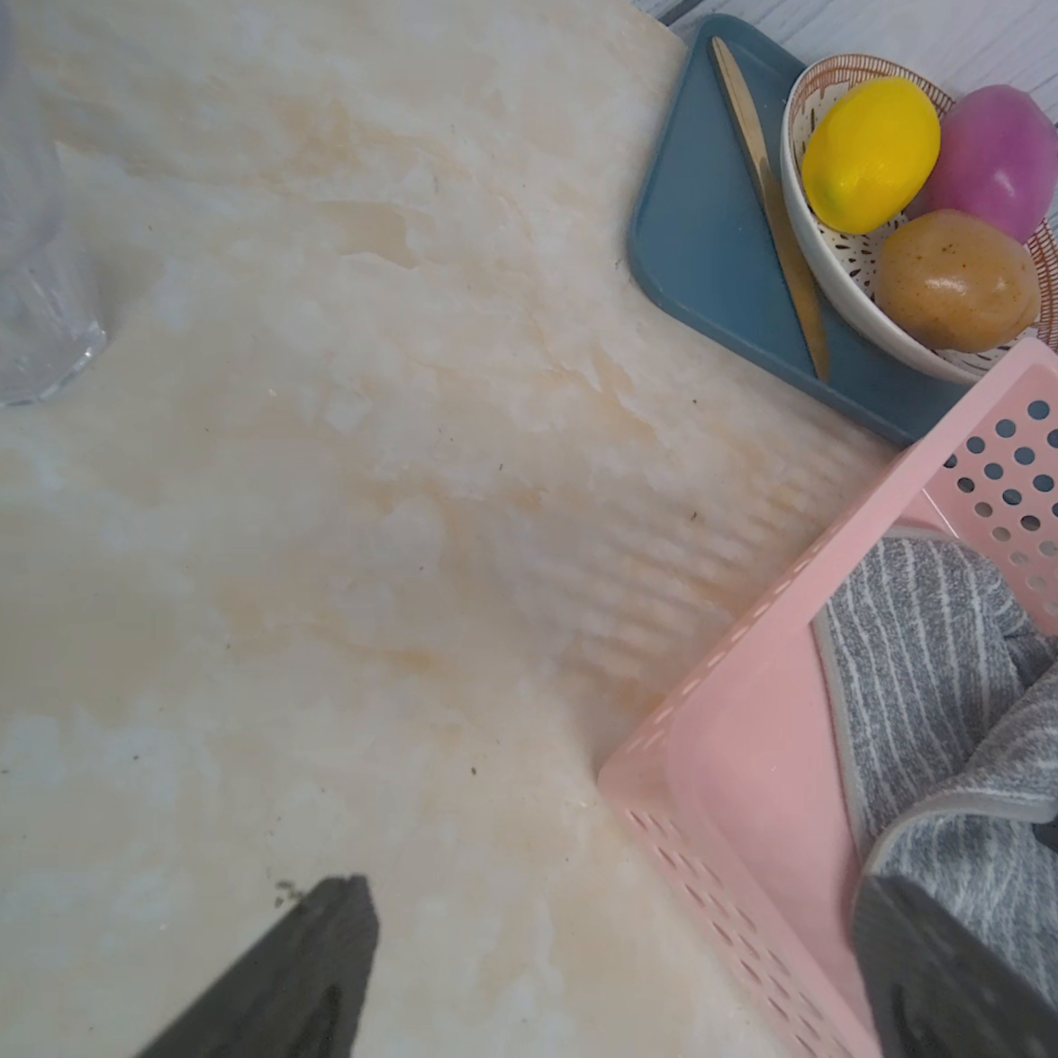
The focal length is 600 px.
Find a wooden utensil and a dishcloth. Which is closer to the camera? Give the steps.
Wooden utensil: at (772, 191), depth ≈ 33.5 cm
Dishcloth: at (955, 670), depth ≈ 28.2 cm
Depths: 28.2 < 33.5
Closer to the camera: dishcloth
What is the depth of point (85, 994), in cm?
15.2
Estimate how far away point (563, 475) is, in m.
0.246
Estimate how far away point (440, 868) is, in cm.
18.9
